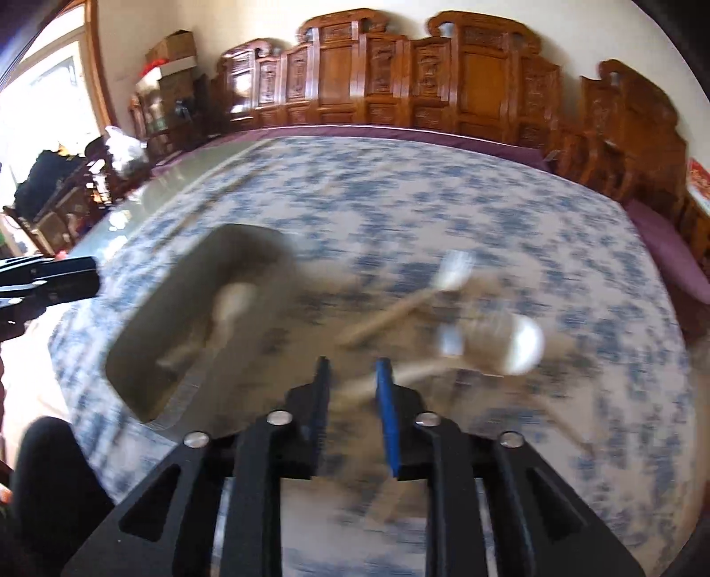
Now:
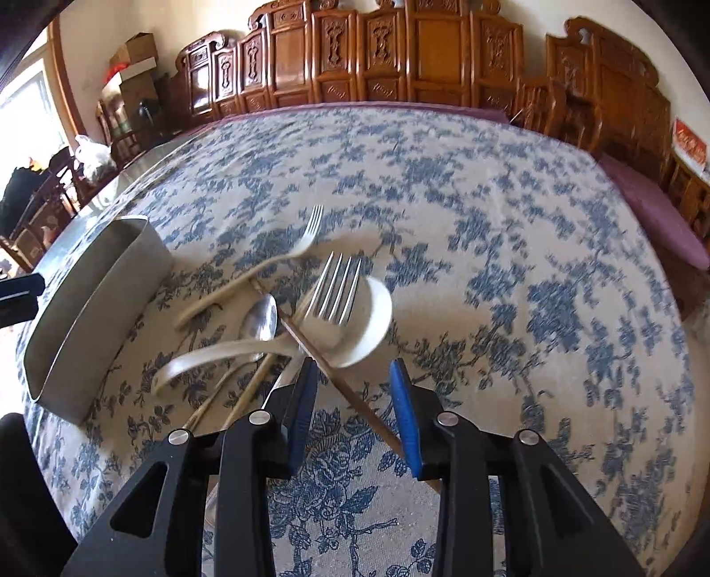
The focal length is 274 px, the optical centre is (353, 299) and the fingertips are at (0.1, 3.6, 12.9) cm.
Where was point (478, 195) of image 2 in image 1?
[552, 248]
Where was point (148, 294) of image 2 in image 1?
[283, 309]
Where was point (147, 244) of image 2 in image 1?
[289, 258]
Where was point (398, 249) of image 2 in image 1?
[513, 291]
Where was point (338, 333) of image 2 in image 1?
[503, 352]
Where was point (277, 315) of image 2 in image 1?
[463, 340]
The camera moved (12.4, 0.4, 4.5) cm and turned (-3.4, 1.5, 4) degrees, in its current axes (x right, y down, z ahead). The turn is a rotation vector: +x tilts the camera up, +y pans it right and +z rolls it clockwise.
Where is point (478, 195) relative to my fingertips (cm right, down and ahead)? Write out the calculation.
Match in image 1: (552, 248)
Lens distortion: too large to triangulate
Depth by eye ~ 24.6 cm
Right of the camera ~ 12.9 cm
Down from the camera ~ -10.8 cm
Offset = (right, down, depth) - fingertips = (12.9, -10.8, 24.6) - (0.1, 3.6, 12.9) = (12.8, -14.4, 11.7) cm
Would the fingertips close on that exact spot? no
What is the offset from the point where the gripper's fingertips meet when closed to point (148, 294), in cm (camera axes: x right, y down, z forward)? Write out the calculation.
Match in image 1: (283, 309)
Lens distortion: too large to triangulate
Depth by eye ~ 20.3 cm
Right of the camera ~ -19.1 cm
Down from the camera ~ -0.5 cm
Offset = (right, down, depth) - fingertips = (-19.1, -0.5, 20.3) - (0.1, 3.6, 12.9) = (-19.2, -4.1, 7.4) cm
Would the fingertips close on that exact spot? no
